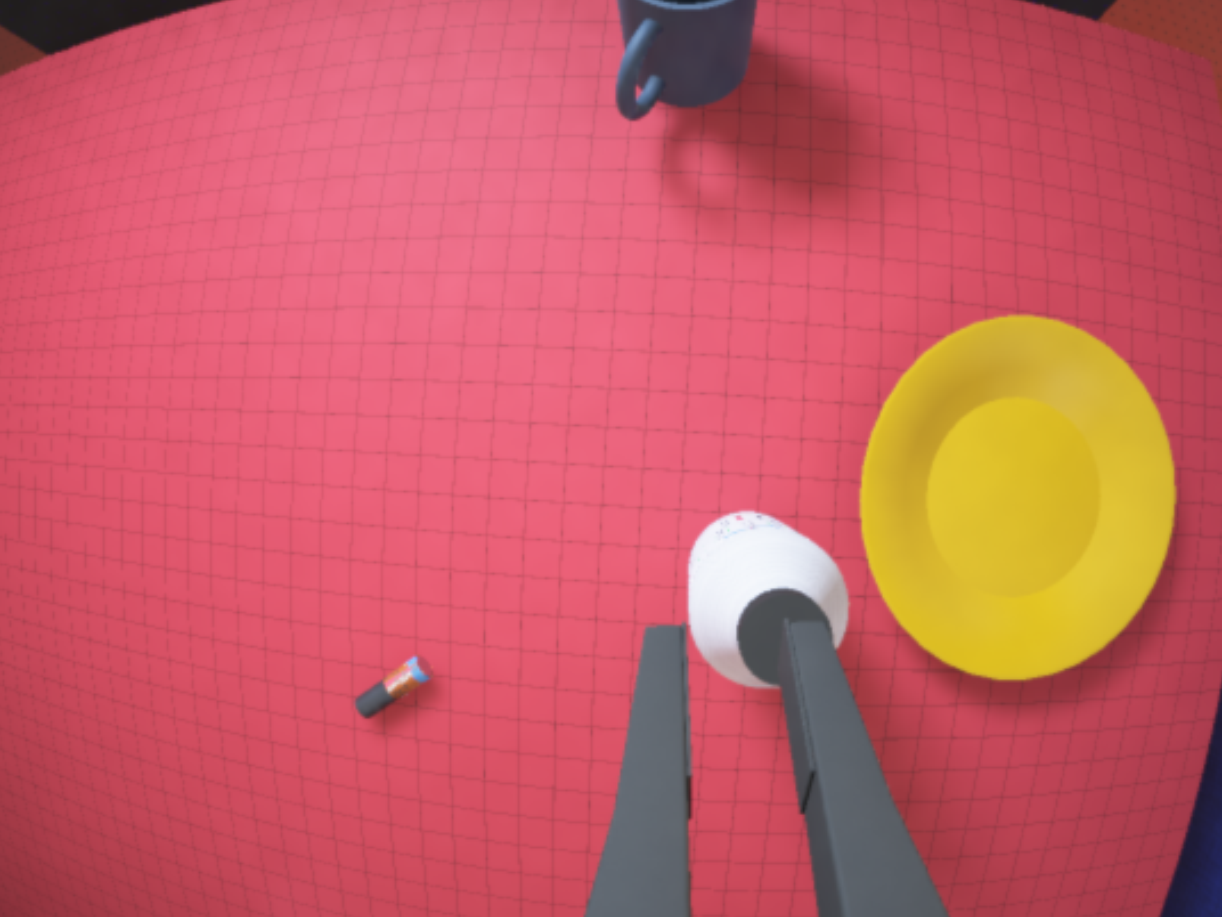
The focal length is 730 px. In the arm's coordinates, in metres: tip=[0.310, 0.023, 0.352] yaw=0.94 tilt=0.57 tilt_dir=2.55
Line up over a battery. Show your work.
Battery: at (393, 687)
Going straight down, the gripper lands at: (701, 518)
Gap right in the image ≈ -0.170 m
Gap up in the image ≈ -0.092 m
Image right, in the arm's axes = (cos(yaw), sin(yaw)) = (cos(0.94), sin(0.94)) = (0.590, 0.808)
Image up, in the arm's axes = (-sin(yaw), cos(yaw)) = (-0.808, 0.590)
Move = gap right × image right + gap up × image up = -0.170 × (0.590, 0.808) + (-0.092) × (-0.808, 0.590) = (-0.026, -0.192) m
New position = tip + move = (0.310, 0.023) + (-0.026, -0.192) = (0.284, -0.169) m
Length of the move = √((-0.026)² + (-0.192)²) = 0.194 m
Lined up to begin with (within 0.02 m)? 0.194 ≥ 0.02, so no
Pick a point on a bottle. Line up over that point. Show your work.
Bottle: at (751, 578)
Going straight down, the gripper lands at: (701, 518)
Gap right in the image ≈ 0.015 m
Gap up in the image ≈ -0.012 m
Image right, in the arm's axes = (cos(yaw), sin(yaw)) = (cos(0.94), sin(0.94)) = (0.590, 0.808)
Image up, in the arm's axes = (-sin(yaw), cos(yaw)) = (-0.808, 0.590)
Move = gap right × image right + gap up × image up = 0.015 × (0.590, 0.808) + (-0.012) × (-0.808, 0.590) = (0.019, 0.005) m
New position = tip + move = (0.310, 0.023) + (0.019, 0.005) = (0.329, 0.028) m
Length of the move = √(0.019² + 0.005²) = 0.01965 m
Lined up to begin with (within 0.02 m)? 0.01965 < 0.02, so yes
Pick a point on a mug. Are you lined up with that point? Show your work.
Mug: at (685, 35)
Going straight down, the gripper lands at: (701, 518)
Gap right in the image ≈ -0.005 m
Gap up in the image ≈ 0.229 m
Image right, in the arm's axes = (cos(yaw), sin(yaw)) = (cos(0.94), sin(0.94)) = (0.590, 0.808)
Image up, in the arm's axes = (-sin(yaw), cos(yaw)) = (-0.808, 0.590)
Move = gap right × image right + gap up × image up = -0.005 × (0.590, 0.808) + 0.229 × (-0.808, 0.590) = (-0.188, 0.131) m
New position = tip + move = (0.310, 0.023) + (-0.188, 0.131) = (0.122, 0.154) m
Length of the move = √((-0.188)² + 0.131²) = 0.229 m
Lined up (within 0.02 m)? 0.229 ≥ 0.02, so no
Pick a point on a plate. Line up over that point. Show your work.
Plate: at (1017, 498)
Going straight down, the gripper lands at: (701, 518)
Gap right in the image ≈ 0.174 m
Gap up in the image ≈ 0.007 m
Image right, in the arm's axes = (cos(yaw), sin(yaw)) = (cos(0.94), sin(0.94)) = (0.590, 0.808)
Image up, in the arm's axes = (-sin(yaw), cos(yaw)) = (-0.808, 0.590)
Move = gap right × image right + gap up × image up = 0.174 × (0.590, 0.808) + 0.007 × (-0.808, 0.590) = (0.097, 0.145) m
New position = tip + move = (0.310, 0.023) + (0.097, 0.145) = (0.407, 0.168) m
Length of the move = √(0.097² + 0.145²) = 0.174 m
Lined up to begin with (within 0.02 m)? 0.174 ≥ 0.02, so no
